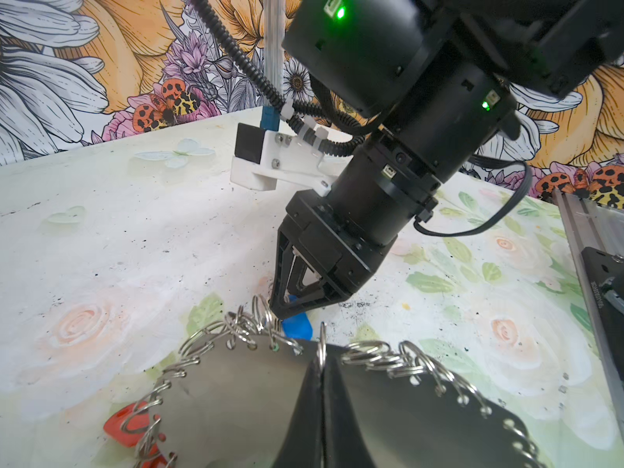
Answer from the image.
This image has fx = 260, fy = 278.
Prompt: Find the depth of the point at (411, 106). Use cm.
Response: around 14.2 centimetres

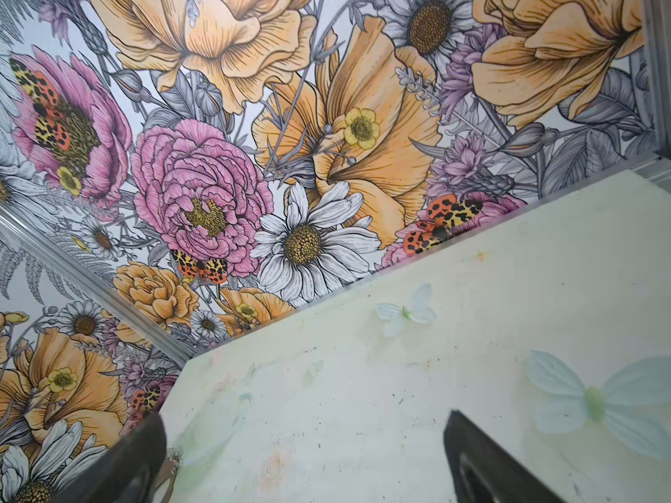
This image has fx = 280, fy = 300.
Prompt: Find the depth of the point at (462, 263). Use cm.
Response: around 49.2 centimetres

